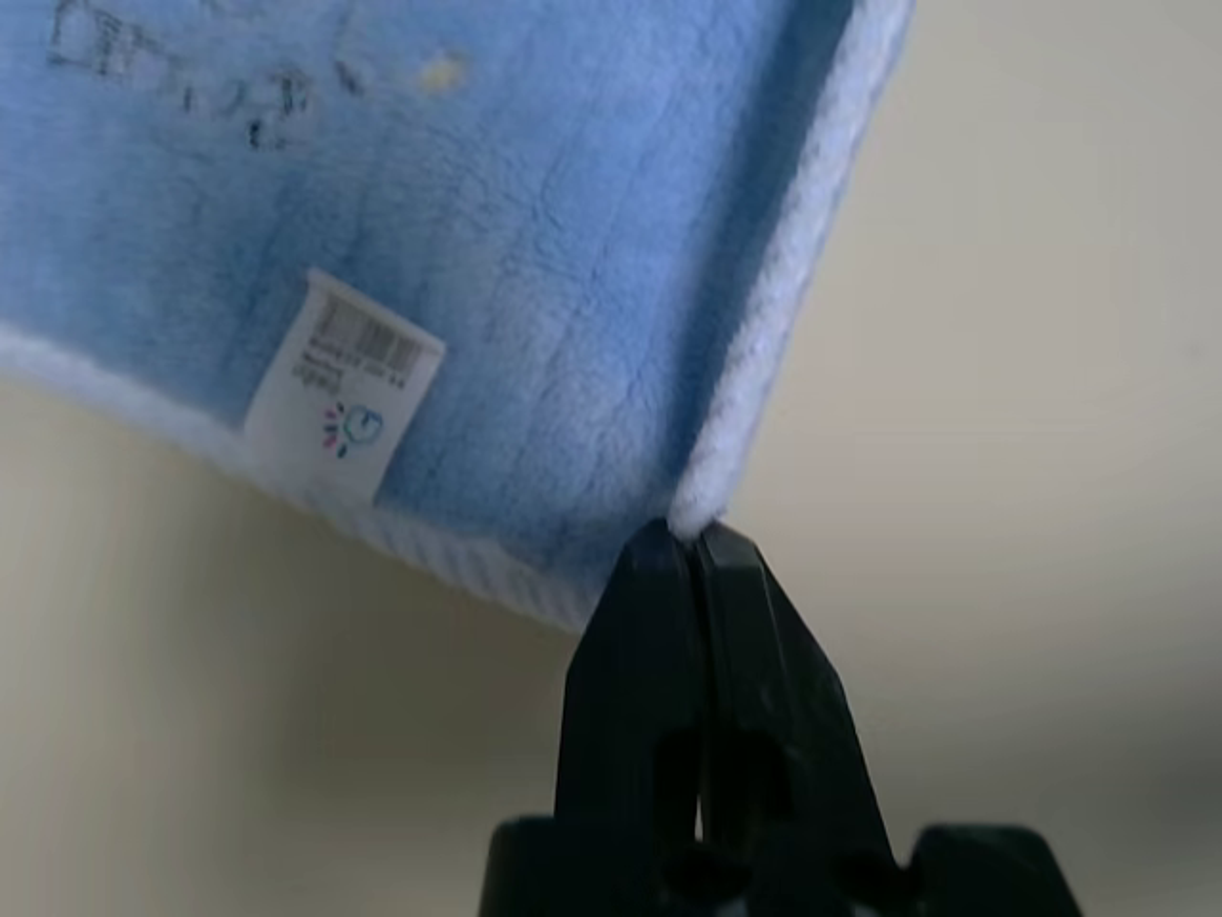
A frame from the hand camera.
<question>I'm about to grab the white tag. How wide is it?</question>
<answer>0.022 m</answer>
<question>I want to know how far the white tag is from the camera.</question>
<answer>0.115 m</answer>
